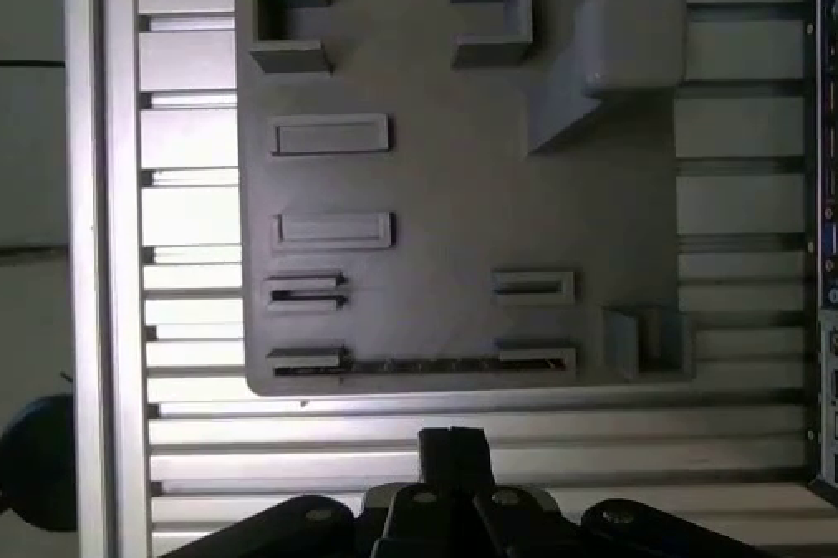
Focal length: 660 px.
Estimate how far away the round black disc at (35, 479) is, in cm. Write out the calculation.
True size ≈ 21.3 cm
Endpoints: (33, 402), (37, 526)
Size in the image = sqrt((37 - 33)^2 + (526 - 402)^2) = 124 px
Depth = focal length * true size / size in the image = 660 * 21.3 / 124 = 113.4 cm
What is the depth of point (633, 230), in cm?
32.5
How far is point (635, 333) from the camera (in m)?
0.29
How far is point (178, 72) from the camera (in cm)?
33.1
